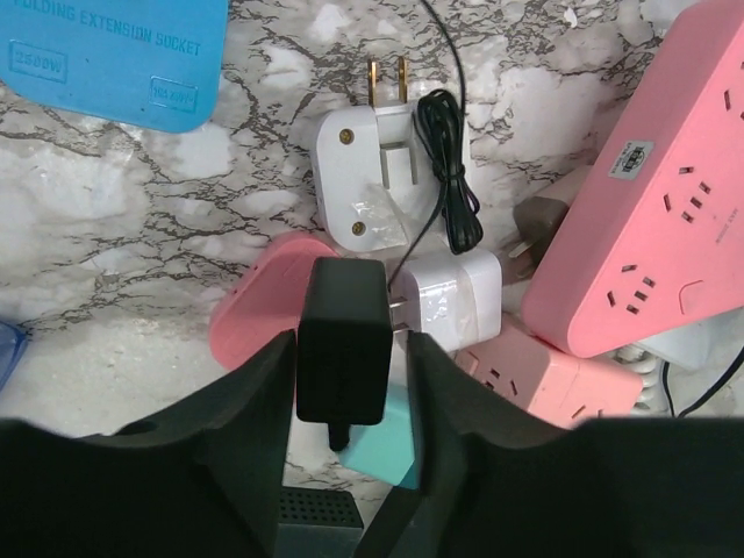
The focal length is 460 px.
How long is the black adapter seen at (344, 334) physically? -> roughly 6.5 cm
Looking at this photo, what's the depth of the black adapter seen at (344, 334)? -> roughly 13.1 cm
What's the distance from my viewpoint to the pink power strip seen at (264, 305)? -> roughly 18.3 cm
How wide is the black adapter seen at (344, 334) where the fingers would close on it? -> roughly 2.6 cm
